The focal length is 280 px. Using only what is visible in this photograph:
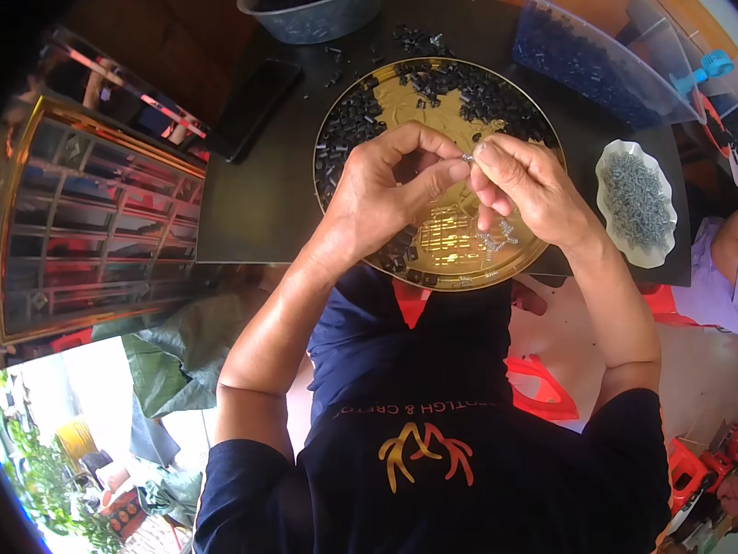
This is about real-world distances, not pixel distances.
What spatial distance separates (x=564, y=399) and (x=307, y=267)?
0.817 metres

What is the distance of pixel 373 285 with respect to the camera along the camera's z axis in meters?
0.472

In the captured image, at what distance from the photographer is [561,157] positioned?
277mm

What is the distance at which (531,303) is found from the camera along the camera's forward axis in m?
0.945

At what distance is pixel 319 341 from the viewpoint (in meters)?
0.473

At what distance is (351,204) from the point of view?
0.633 feet

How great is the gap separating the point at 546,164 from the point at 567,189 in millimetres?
24

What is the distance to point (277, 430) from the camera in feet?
0.864

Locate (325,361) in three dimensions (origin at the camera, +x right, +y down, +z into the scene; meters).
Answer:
(-0.076, 0.142, 0.465)

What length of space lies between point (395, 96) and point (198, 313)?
0.680 meters

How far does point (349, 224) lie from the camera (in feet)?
0.649

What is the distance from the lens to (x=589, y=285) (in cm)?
21.8

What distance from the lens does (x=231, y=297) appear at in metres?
0.726

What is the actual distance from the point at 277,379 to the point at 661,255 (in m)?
0.544

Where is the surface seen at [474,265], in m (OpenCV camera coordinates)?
(0.115, -0.014, 0.297)

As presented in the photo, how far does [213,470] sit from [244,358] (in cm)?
12.2

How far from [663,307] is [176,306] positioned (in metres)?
1.441

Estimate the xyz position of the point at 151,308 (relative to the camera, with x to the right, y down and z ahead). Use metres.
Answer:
(-0.623, 0.079, 0.624)
